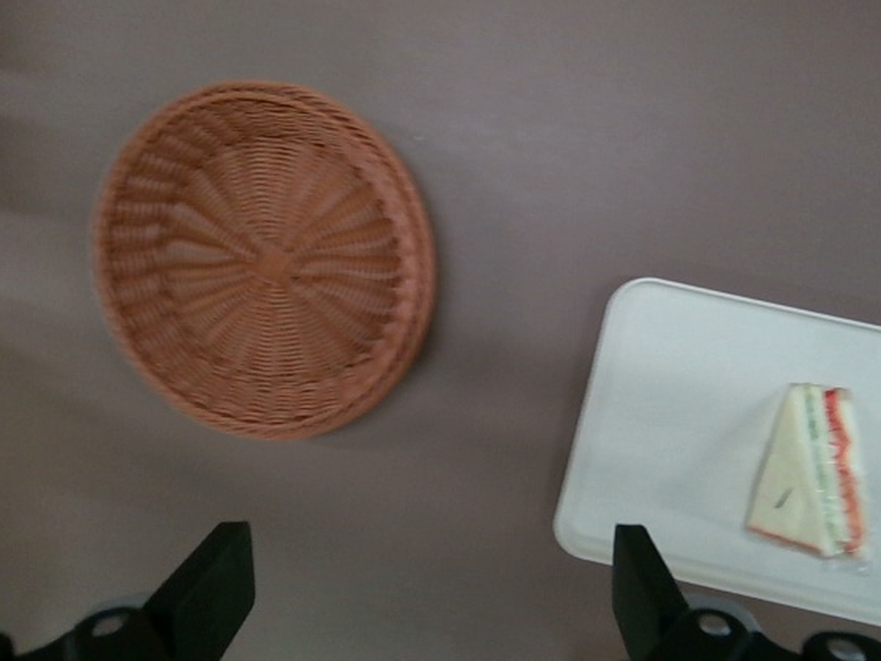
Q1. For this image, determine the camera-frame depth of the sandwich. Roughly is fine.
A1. 541 mm

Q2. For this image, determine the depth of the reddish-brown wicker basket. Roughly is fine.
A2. 540 mm

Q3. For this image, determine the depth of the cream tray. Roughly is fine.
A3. 543 mm

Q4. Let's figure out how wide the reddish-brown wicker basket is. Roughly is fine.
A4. 290 mm

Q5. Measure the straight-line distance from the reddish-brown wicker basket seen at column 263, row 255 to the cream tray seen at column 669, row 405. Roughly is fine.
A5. 383 mm

